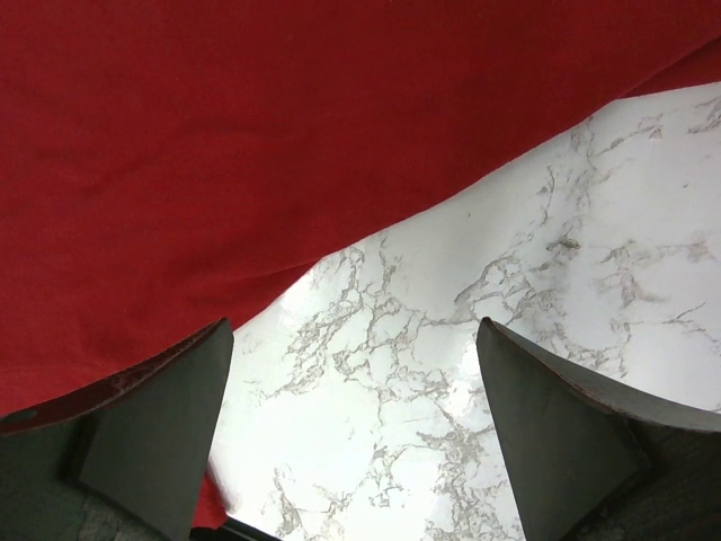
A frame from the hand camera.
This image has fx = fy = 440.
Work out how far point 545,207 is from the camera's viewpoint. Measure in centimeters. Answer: About 18.6 cm
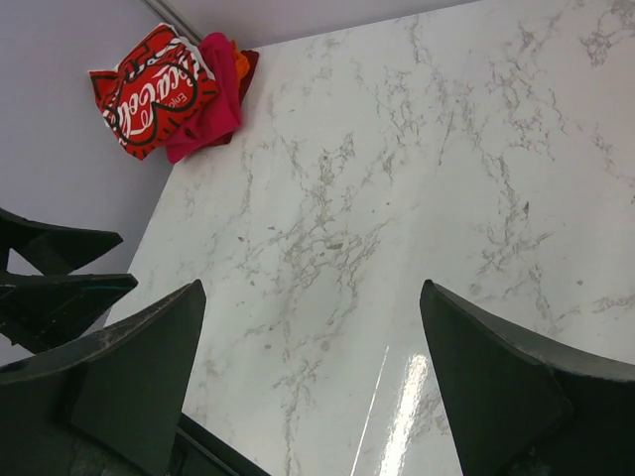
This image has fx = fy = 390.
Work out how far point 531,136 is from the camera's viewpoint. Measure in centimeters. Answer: About 44.7 cm
